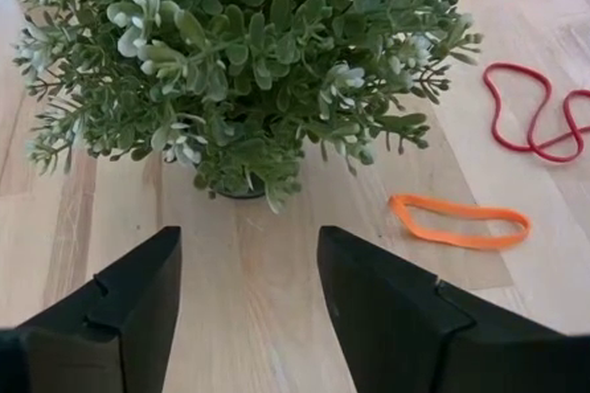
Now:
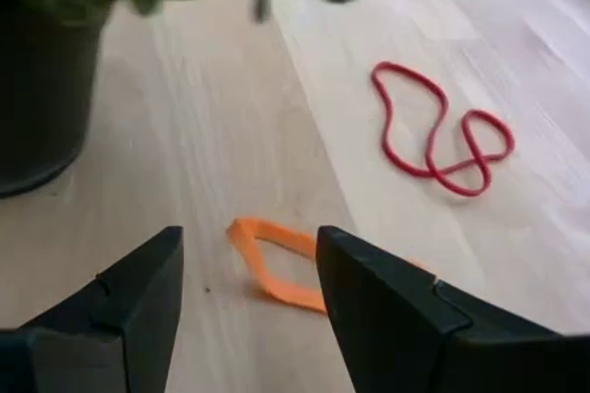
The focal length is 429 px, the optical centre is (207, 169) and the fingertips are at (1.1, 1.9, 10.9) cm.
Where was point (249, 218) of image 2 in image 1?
[399, 195]
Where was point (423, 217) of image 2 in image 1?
[525, 180]
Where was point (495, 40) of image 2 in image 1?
out of view
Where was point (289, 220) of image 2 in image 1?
[425, 193]
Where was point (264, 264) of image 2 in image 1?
[412, 219]
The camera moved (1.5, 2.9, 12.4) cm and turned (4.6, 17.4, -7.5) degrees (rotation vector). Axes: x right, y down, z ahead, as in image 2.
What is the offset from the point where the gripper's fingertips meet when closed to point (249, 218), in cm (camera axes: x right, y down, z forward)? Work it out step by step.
In image 1: (399, 195)
Lens distortion: small
Without the rotation = (399, 195) rotated by (-4.6, -17.4, 7.5) degrees = (252, 241)
Shift in y = 241 - 218 = 23 px
Pixels from centre = 241 - 169 = 72 px
Depth = (focal length · move down - pixels from centre · move ahead) / shift = (429 · 2.9 - 72 · 12.4) / 23 = (1244.1 - 892.8) / 23 = 351.3 / 23 = 15.3 cm
Right of the camera = (x - centre x) · depth / focal length = (249 - 207) · 15.3 / 429 = 1.5 cm
Down from the camera = (y - centre y) · depth / focal length = (218 - 169) · 15.3 / 429 = 1.7 cm
From the fingertips = (right, down, depth) - fingertips = (1.5, 1.7, 15.3) - (1.1, 1.9, 10.9) = (0.4, -0.2, 4.4) cm
Would closing now pinch that exact spot? no
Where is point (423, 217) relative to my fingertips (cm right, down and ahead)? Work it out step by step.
In image 1: (525, 180)
Lens distortion: small
Without the rotation = (525, 180) rotated by (-4.6, -17.4, 7.5) degrees = (352, 238)
Shift in x = 352 - 423 = -71 px
Pixels from centre = 352 - 207 = 145 px
Depth = (focal length · move right - pixels from centre · move ahead) / shift = (429 · 1.5 - 145 · 12.4) / (-71) = (643.5 - 1798) / (-71) = -1154.5 / (-71) = 16.3 cm
Right of the camera = (x - centre x) · depth / focal length = (423 - 207) · 16.3 / 429 = 8.2 cm
Down from the camera = (y - centre y) · depth / focal length = (217 - 169) · 16.3 / 429 = 1.8 cm
From the fingertips = (right, down, depth) - fingertips = (8.2, 1.8, 16.3) - (1.1, 1.9, 10.9) = (7.1, -0.1, 5.4) cm
Would closing now pinch that exact spot? no
